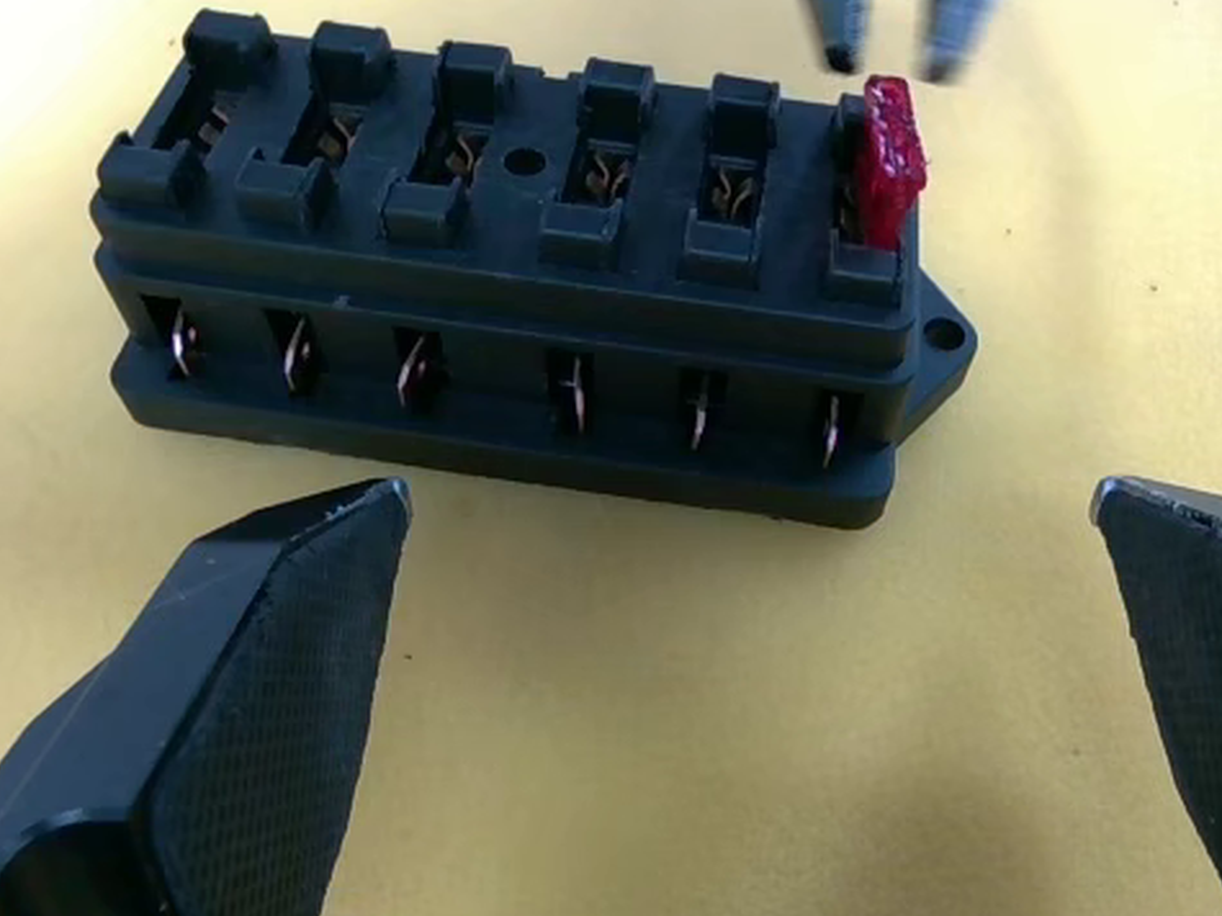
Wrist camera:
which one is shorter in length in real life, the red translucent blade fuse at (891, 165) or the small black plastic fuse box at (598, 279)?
red translucent blade fuse
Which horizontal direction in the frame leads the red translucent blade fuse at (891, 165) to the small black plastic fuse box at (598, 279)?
left
